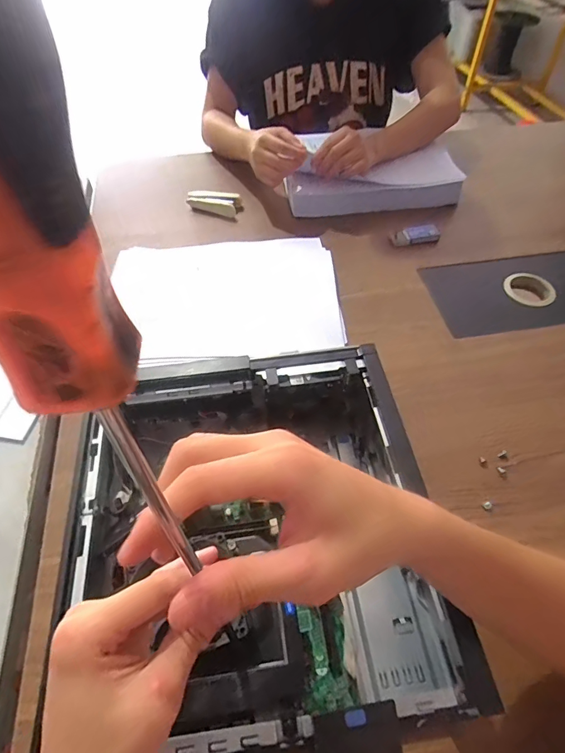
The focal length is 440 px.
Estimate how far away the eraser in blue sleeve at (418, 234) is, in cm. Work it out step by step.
Endpoints: (390, 238), (440, 232)
True size ≈ 8.0 cm
Size in pixels = √((440 − 390)² + (238 − 232)²) = 50 px
Depth = focal length × true size ÷ size in pixels = 440 × 8.0 ÷ 50 = 70.4 cm
